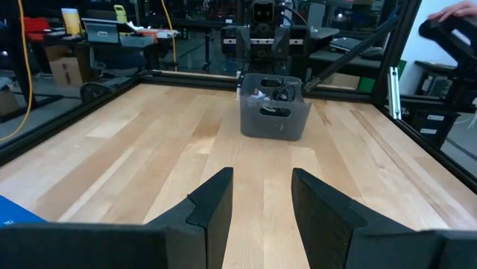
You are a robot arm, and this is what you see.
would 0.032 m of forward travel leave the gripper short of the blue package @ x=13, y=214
yes
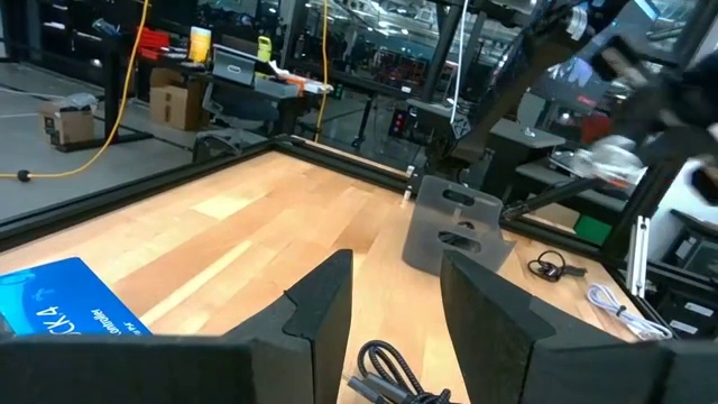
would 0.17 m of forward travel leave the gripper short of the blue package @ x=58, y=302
no
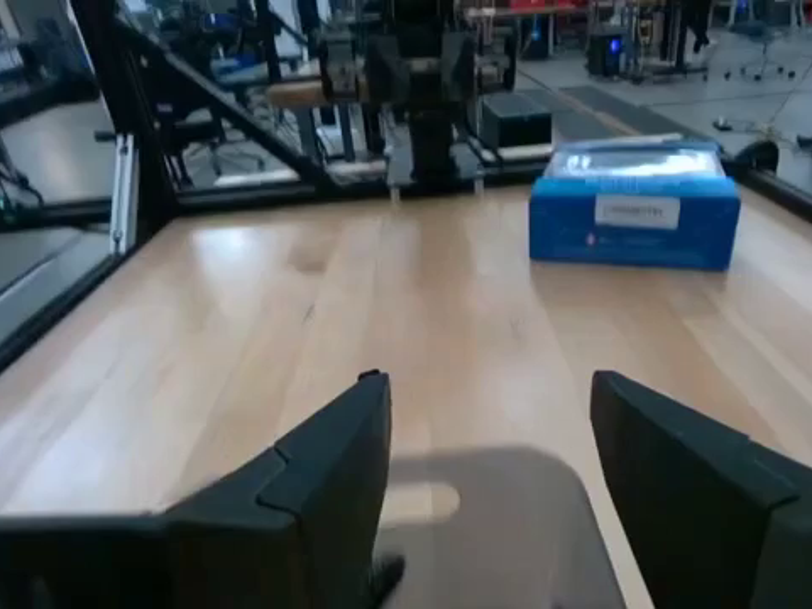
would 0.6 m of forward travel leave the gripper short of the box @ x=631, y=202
no
